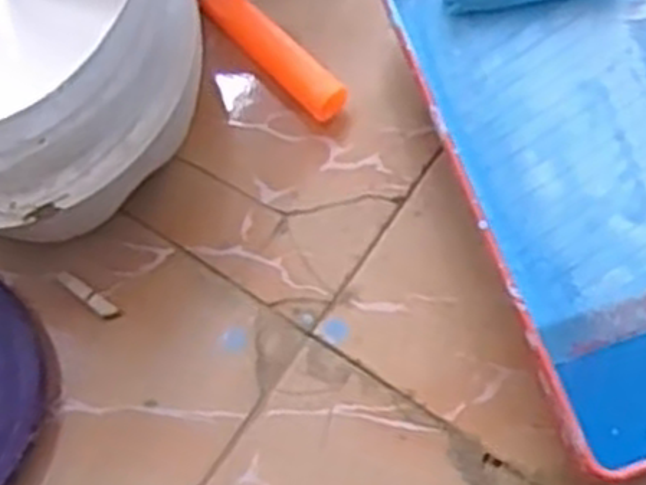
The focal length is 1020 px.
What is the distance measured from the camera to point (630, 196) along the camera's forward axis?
64.0 cm

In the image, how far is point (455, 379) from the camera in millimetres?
631

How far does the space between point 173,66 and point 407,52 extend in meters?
0.156

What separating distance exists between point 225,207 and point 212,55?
11.6 cm

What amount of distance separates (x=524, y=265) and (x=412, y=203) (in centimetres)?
8.8

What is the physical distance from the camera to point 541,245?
0.630 metres

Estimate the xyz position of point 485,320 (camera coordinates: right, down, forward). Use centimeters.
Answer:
(10.3, 4.9, 63.9)

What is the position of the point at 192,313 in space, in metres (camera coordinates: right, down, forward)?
(-0.084, 0.045, 0.656)

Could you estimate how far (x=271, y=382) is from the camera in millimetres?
637

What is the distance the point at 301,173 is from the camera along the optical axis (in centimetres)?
68.3

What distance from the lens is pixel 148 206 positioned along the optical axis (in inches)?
26.58

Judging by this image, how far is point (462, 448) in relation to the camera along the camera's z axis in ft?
2.025

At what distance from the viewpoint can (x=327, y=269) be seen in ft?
2.167

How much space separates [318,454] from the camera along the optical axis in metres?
0.623

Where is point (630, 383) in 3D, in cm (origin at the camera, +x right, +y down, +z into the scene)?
(18.7, 8.6, 61.4)

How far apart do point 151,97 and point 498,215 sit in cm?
22.6

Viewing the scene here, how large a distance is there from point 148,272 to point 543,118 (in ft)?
0.903
